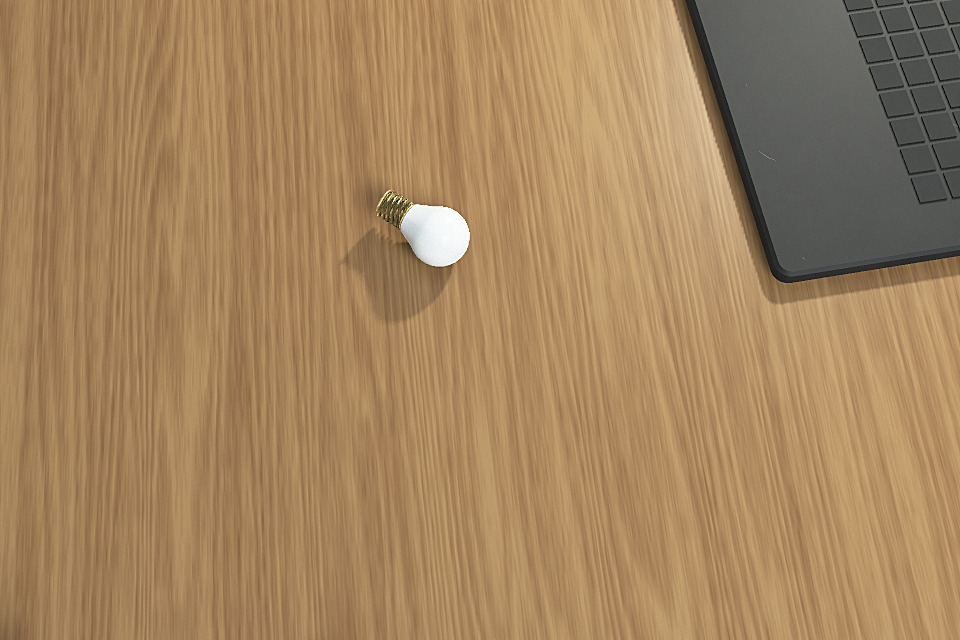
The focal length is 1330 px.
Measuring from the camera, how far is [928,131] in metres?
0.754

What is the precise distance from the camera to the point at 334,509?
66.4 cm

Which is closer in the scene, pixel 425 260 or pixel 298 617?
pixel 298 617

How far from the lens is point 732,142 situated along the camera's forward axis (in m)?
0.756

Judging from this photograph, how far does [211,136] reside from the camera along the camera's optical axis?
754 mm

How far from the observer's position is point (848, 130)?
75.4cm

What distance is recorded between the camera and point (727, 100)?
2.494 ft

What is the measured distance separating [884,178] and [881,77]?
6.8 centimetres

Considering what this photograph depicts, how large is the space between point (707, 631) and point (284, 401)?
241mm

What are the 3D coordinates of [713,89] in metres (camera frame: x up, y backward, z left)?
(0.134, -0.775, -0.136)

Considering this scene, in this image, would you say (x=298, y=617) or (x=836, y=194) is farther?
(x=836, y=194)

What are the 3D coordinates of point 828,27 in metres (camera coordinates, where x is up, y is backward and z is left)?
(0.172, -0.784, -0.205)

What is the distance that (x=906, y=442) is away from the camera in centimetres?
68.8

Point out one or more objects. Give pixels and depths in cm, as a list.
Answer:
- bulb (426, 228): 69.8 cm

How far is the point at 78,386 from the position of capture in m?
0.687

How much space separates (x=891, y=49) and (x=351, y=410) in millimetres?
381

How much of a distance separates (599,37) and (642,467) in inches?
10.57

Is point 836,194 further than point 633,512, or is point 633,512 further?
point 836,194
